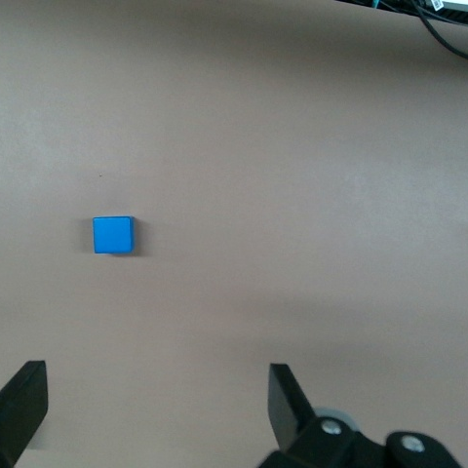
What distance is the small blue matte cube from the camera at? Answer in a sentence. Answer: I'd say 20.0 inches.
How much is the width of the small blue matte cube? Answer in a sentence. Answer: I'd put it at 2.1 inches.
